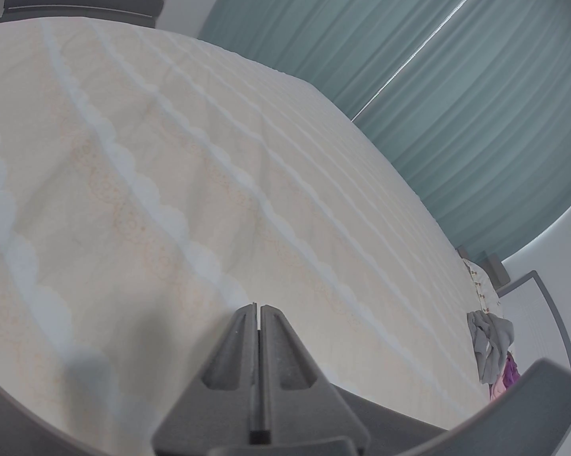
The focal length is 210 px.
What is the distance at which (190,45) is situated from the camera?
0.291 metres

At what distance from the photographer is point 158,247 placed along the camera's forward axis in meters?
0.099

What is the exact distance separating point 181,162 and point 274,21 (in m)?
1.789

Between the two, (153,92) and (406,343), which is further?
(406,343)

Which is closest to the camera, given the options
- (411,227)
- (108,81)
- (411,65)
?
(108,81)

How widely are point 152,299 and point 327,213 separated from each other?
19.4 centimetres

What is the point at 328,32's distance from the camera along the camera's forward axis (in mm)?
1038

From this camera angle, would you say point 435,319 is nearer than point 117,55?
No

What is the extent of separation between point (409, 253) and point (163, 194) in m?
0.414

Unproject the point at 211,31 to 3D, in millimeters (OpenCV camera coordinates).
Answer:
(-617, -1763, 1275)

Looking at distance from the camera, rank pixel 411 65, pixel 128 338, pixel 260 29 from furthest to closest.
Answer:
pixel 260 29, pixel 411 65, pixel 128 338

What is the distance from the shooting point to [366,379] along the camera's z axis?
14.2 cm

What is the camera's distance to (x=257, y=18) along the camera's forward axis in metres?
1.116

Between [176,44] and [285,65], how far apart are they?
1.358m

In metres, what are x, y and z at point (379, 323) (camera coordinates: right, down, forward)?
(0.094, 0.096, 0.191)

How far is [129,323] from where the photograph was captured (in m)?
0.072

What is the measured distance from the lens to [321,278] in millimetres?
171

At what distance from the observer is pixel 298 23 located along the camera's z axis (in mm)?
1064

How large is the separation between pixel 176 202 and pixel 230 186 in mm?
50

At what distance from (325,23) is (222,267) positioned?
1.707m

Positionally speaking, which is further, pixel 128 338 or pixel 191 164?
pixel 191 164

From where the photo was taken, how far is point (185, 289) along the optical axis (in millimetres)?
98

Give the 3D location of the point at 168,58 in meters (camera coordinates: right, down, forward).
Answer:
(-0.163, -0.244, 0.207)
